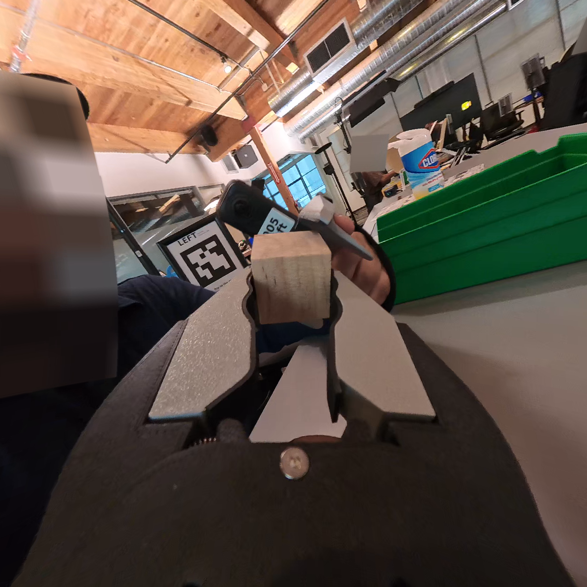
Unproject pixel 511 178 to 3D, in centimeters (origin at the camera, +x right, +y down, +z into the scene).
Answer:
(34.9, -18.5, 39.4)

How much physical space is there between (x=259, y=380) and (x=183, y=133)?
588.1cm

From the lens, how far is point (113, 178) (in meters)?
3.67

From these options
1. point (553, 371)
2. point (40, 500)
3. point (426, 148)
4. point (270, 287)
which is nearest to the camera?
point (270, 287)

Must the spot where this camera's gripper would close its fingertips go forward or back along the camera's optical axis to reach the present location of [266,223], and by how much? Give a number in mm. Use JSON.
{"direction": "forward", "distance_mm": 111}

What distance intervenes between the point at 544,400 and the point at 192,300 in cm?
44.5

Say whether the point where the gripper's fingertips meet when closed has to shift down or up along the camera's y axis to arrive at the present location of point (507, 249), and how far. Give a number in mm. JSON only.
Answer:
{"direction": "up", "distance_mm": 35}

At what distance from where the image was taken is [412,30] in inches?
169.79

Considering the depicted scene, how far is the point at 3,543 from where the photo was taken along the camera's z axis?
235mm

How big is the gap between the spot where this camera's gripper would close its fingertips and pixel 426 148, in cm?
72.2

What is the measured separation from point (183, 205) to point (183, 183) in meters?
0.40

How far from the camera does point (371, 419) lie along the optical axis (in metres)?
0.07

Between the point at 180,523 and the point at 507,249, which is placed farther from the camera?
the point at 507,249

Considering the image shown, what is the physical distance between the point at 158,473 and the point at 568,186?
36.8 centimetres

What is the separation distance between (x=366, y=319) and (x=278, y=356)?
0.47m

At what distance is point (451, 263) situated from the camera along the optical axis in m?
0.31

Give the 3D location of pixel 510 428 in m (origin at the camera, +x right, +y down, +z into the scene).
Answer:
(0.143, 0.089, 0.162)

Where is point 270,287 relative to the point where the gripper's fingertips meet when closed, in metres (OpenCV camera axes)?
(-0.011, 0.011, -0.030)

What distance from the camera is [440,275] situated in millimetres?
322

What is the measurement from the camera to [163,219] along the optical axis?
4501 millimetres

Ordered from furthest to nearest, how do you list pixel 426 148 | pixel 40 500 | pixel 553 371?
pixel 426 148
pixel 40 500
pixel 553 371

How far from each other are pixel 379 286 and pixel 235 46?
4955 millimetres

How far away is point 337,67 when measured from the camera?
3.71 meters

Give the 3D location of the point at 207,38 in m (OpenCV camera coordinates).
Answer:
(-1.114, -3.298, 3.187)

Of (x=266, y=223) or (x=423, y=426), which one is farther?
(x=266, y=223)

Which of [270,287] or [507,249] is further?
[507,249]

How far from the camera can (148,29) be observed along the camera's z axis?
270.0 centimetres
